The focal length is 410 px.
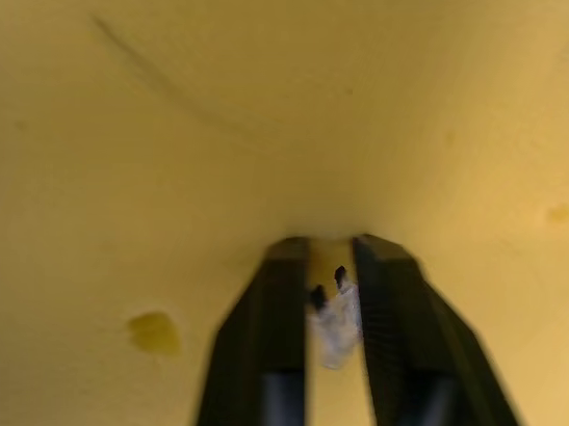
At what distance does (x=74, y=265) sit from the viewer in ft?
0.294

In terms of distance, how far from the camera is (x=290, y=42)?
0.080m

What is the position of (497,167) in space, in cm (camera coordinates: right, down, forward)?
(5.2, -1.1, 9.9)

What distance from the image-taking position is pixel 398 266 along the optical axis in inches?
3.11

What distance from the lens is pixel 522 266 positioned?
0.113m

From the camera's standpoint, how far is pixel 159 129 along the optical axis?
8.2 centimetres

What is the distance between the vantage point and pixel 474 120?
9.3cm

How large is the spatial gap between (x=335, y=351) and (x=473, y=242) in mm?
46

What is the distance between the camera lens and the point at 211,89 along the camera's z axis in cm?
8.1

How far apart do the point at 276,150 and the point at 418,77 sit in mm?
34

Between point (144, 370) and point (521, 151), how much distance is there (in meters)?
0.108

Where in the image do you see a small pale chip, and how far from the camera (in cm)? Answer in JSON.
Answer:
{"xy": [337, 318], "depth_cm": 10.0}

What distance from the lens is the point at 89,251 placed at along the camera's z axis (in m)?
0.089

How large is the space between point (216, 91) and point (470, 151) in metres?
0.060

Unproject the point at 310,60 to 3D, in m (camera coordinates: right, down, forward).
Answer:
(0.005, -0.031, 0.082)
